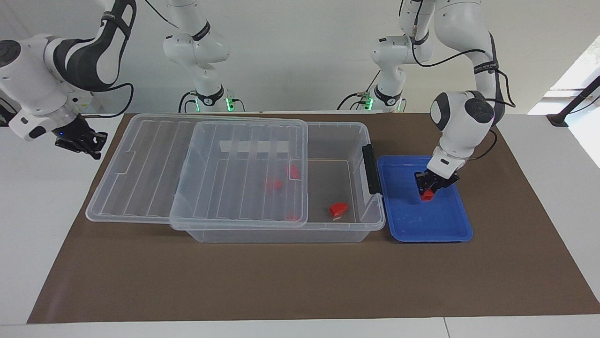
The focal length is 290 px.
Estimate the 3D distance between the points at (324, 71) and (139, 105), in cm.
127.2
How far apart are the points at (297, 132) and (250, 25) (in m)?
0.93
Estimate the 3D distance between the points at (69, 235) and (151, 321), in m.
0.41
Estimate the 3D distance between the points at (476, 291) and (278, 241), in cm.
60.1
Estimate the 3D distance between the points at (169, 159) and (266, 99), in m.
1.21
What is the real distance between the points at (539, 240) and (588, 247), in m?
0.16
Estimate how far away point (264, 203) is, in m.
0.79
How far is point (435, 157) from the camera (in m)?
0.78
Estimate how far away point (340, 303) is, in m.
0.81
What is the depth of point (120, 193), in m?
0.79
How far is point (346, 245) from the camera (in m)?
0.91
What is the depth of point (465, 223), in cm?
93.5
